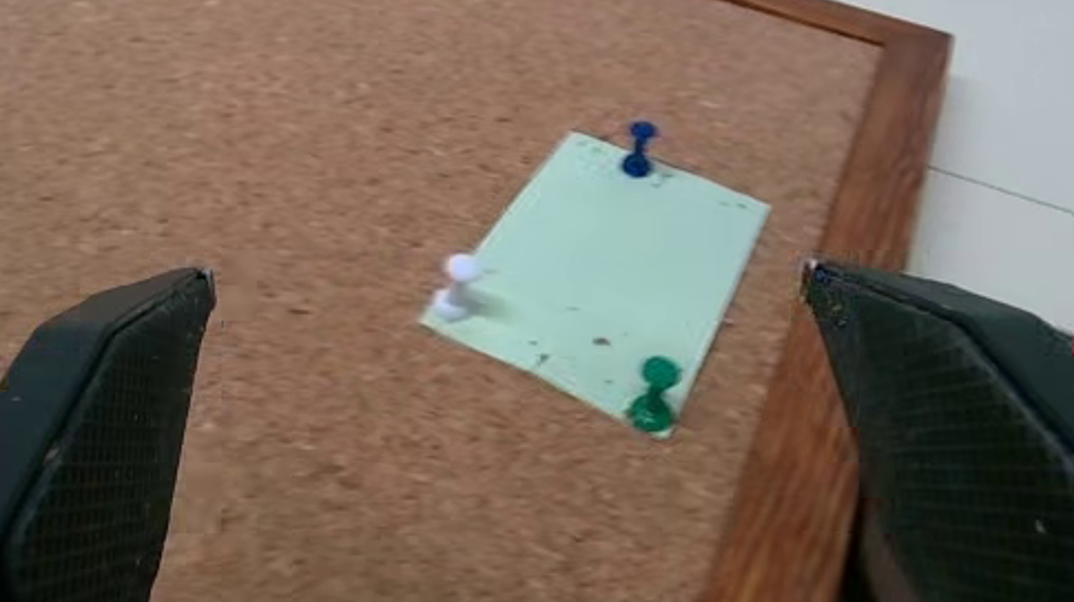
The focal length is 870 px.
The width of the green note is 50 mm.
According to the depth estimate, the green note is 178 mm from the camera.
